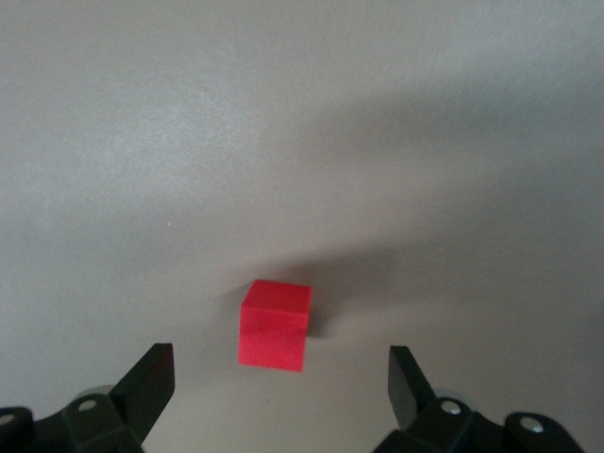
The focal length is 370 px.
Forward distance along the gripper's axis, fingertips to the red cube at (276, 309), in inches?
I'd say 1.3 inches.

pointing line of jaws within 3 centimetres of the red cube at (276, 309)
yes

